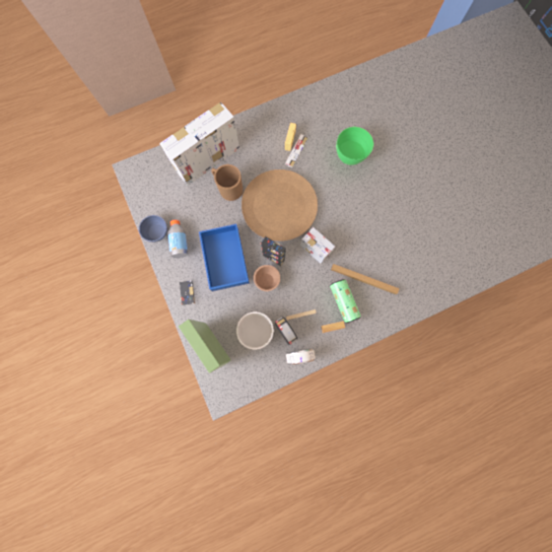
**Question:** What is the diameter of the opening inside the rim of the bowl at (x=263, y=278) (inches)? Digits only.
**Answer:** 3.0

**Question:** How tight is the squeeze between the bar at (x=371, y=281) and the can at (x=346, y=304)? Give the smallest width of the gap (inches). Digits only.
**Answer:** 0.8

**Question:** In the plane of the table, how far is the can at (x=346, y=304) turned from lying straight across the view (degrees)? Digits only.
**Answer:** 70

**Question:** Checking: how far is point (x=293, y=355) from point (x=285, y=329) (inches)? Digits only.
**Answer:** 3.1

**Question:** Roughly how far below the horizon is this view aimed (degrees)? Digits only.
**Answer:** 79

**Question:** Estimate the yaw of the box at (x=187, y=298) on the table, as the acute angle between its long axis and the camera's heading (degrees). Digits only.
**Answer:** 8

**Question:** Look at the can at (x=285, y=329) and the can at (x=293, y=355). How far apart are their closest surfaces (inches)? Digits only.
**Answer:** 0.8

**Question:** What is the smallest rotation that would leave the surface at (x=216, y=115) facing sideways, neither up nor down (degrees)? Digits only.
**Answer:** 90

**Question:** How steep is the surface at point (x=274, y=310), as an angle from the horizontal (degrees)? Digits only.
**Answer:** 0

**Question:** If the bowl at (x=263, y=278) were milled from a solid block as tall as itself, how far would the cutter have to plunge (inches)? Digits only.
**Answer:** 1.6

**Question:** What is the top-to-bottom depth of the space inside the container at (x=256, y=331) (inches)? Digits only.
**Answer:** 2.7

